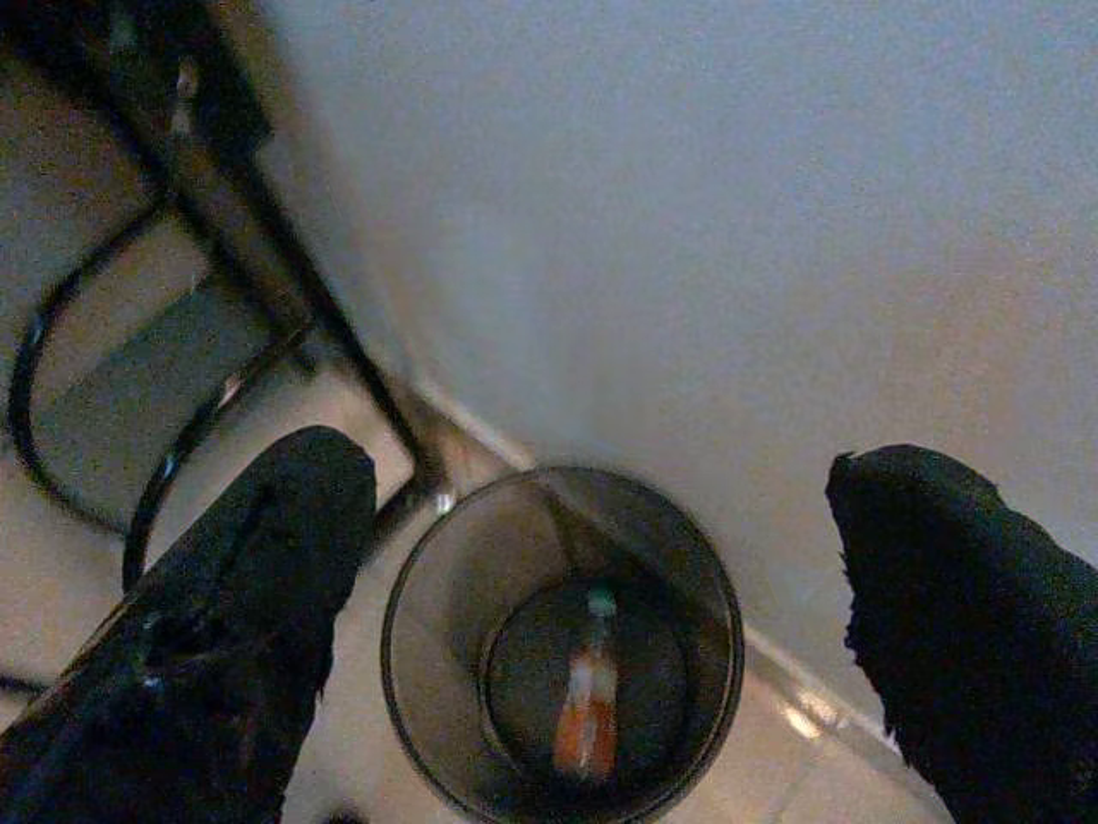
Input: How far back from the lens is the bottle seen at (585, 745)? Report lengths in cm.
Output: About 60.5 centimeters.
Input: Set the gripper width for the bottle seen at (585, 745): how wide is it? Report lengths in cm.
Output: About 4.4 centimeters.
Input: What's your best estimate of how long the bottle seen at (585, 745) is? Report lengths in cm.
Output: About 16.6 centimeters.
